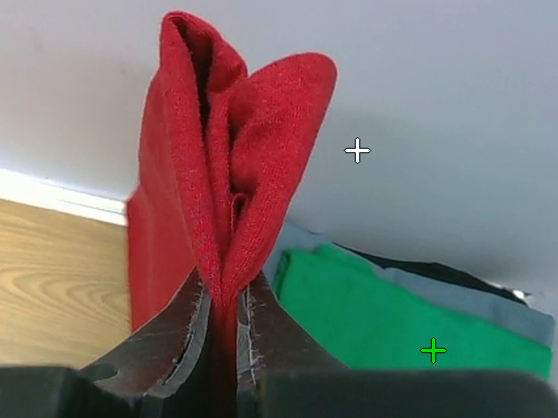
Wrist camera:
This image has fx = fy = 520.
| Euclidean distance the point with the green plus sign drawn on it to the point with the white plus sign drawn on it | 176 mm |
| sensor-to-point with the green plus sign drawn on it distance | 396 mm |
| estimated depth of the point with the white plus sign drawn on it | 318 mm |
